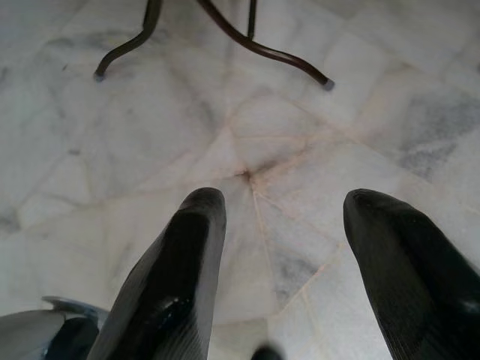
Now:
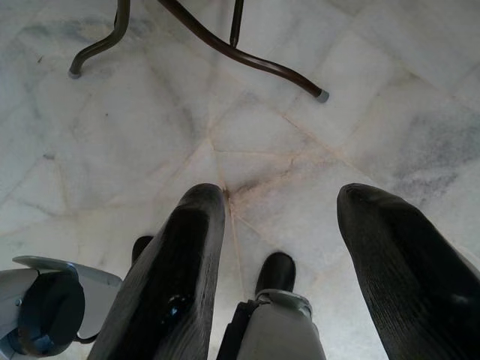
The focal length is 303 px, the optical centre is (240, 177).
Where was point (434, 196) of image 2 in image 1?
[438, 165]
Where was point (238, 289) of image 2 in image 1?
[265, 261]
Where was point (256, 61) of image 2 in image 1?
[270, 52]
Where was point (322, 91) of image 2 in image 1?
[328, 80]
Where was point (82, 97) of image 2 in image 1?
[106, 97]
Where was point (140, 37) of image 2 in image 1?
[159, 44]
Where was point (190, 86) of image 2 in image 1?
[207, 83]
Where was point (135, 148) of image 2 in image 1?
[158, 139]
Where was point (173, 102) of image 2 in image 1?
[192, 97]
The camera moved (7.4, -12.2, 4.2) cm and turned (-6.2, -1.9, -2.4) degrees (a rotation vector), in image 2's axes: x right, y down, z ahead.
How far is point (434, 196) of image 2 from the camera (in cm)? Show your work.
In image 1: (438, 165)
Lens distortion: small
With the camera's turn undone = (438, 165) rotated by (6.2, 1.9, 2.4) degrees = (456, 140)
Disparity in y = 140 - 196 = -56 px
Pixels from centre = 140 - 177 = -37 px
Depth = (focal length * move down - pixels from centre * move ahead) / disparity = (303 * (-12.2) - (-37) * 4.2) / (-56) = (-3696.6 - (-155.4)) / (-56) = -3541.2 / (-56) = 63.2 cm
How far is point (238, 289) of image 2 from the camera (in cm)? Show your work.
In image 1: (265, 261)
Lens distortion: small
With the camera's turn undone = (265, 261) rotated by (6.2, 1.9, 2.4) degrees = (272, 228)
Disparity in y = 228 - 289 = -61 px
Pixels from centre = 228 - 177 = 51 px
Depth = (focal length * move down - pixels from centre * move ahead) / disparity = (303 * (-12.2) - 51 * 4.2) / (-61) = (-3696.6 - 214.2) / (-61) = -3910.8 / (-61) = 64.1 cm
